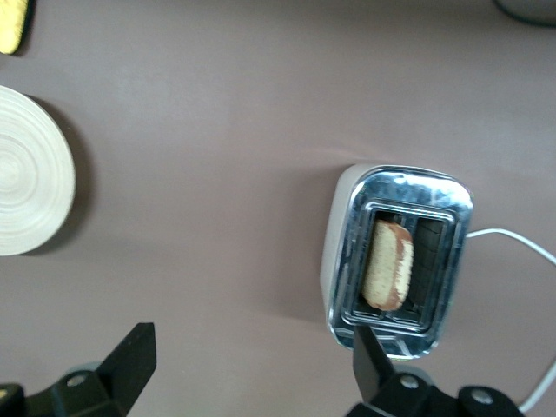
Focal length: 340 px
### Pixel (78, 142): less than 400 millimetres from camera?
no

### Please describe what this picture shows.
The picture shows an overhead view of a toaster holding a slice of bread on a greyish surface, with a round white plate to the left and black gripper fingers at the bottom edge.

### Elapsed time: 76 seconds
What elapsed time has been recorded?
The recorded elapsed time is 76 seconds.

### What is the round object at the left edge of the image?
It appears to be a white plate.

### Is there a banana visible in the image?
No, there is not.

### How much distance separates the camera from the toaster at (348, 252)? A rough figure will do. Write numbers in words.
four hundred twenty-seven millimetres

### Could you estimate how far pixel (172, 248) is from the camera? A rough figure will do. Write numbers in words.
six hundred twenty-four millimetres

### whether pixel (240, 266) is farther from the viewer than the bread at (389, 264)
yes

